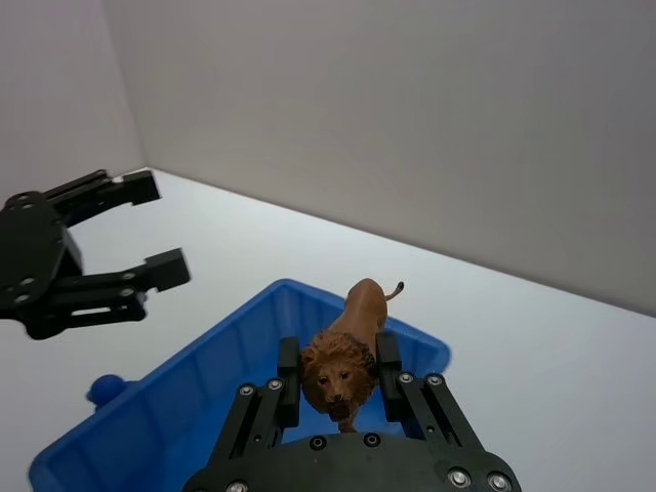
> How far is the point at 437,91 from me, looking through this camera? No need to be exact. Write numbers in words.
forty-seven centimetres
> What depth would a depth sensor at the camera report for the point at 318,306? No need to be exact. Write numbers in words.
thirty-eight centimetres
> Calculate the distance from the point at 495,46 to the point at 318,306. No need to be exact. Write numbers in words.
thirty-two centimetres
> Determine the additional camera distance of the point at 218,411 over the point at 257,436. No need to be exact. Write numbers in words.
twenty-two centimetres
> Is the point at 139,454 further back in the scene than the point at 135,376? Answer yes or no.
no
> The point at 437,91 to the point at 257,436, how far? No need to be exact. Write numbers in words.
forty-four centimetres
> Distance between the point at 218,411 and the point at 135,376 please
No need to be exact. Write numbers in words.
eleven centimetres
